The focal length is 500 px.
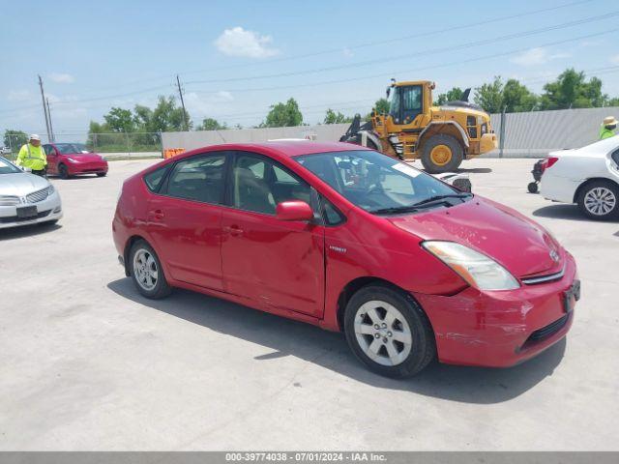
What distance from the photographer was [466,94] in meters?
20.5

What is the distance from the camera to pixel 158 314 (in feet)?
15.5

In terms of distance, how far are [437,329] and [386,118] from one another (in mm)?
15547

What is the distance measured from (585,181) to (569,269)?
547cm

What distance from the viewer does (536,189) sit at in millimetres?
11297

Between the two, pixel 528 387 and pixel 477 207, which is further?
pixel 477 207

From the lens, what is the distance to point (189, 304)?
5.00 meters

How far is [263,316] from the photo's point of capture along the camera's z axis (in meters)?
4.62

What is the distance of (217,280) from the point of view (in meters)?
4.32

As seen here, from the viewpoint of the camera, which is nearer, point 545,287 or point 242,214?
point 545,287

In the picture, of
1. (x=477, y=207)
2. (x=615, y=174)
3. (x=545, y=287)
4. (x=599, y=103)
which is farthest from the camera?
(x=599, y=103)

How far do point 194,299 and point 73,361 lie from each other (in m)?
1.48

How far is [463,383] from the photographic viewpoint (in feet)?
11.0

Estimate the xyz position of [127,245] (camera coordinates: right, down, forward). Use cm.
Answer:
(-190, 14, 522)

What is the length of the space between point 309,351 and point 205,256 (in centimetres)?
125

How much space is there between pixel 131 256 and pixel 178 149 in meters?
31.4

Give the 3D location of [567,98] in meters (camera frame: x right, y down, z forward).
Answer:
(36.11, -18.77, 70.12)

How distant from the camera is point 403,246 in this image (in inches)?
125

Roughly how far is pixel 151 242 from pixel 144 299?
71cm

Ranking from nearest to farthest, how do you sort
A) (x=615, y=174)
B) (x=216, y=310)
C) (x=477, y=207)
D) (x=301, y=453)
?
(x=301, y=453)
(x=477, y=207)
(x=216, y=310)
(x=615, y=174)

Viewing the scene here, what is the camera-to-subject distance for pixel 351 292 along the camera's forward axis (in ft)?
11.5

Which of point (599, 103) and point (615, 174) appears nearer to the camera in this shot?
point (615, 174)

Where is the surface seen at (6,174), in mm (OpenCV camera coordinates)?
(-5494, -1043, 9070)
